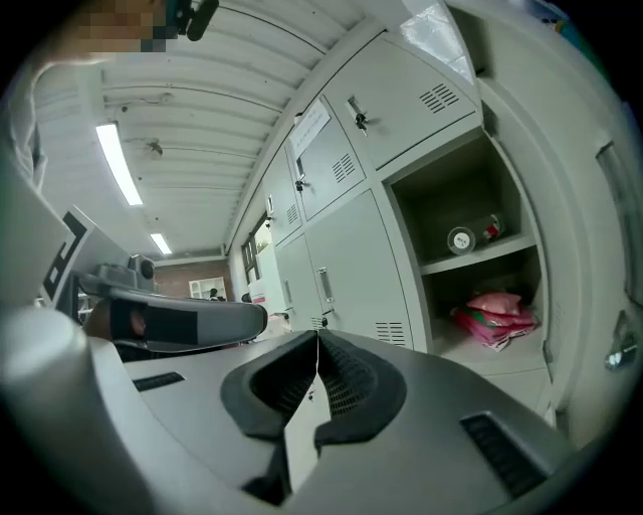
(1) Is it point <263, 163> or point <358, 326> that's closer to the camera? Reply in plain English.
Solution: Point <358, 326> is in front.
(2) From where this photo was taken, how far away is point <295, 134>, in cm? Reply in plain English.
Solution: About 54.8 cm from the camera.
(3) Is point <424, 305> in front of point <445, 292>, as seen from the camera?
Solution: Yes
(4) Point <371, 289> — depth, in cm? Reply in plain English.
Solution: It's roughly 35.5 cm from the lens.
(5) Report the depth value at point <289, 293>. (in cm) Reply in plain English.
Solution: 68.3 cm from the camera.
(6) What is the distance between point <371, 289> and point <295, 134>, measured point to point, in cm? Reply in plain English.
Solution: roughly 66.8 cm
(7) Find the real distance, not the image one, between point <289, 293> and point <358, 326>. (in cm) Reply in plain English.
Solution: Best guess: 38.3 cm.
